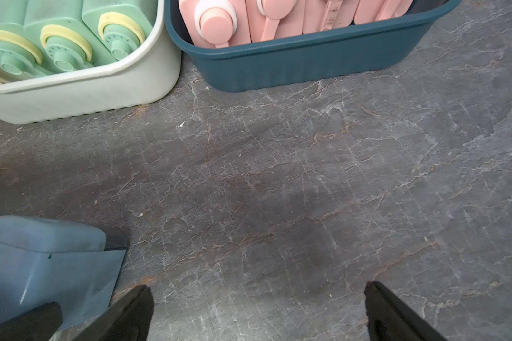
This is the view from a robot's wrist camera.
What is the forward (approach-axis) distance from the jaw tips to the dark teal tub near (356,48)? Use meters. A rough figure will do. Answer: Approximately 0.15 meters.
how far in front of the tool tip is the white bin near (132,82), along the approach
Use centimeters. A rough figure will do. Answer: Around 16 centimeters to go.
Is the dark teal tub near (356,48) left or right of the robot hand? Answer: Pretty sure it's right.
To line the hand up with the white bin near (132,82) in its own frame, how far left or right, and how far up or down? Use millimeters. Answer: Shift 117 millimeters left and 73 millimeters up.
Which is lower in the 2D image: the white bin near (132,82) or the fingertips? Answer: The fingertips are lower in the 2D image.
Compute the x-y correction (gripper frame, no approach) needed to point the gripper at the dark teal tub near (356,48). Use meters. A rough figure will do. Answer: Shift 0.08 meters right and 0.10 meters up.
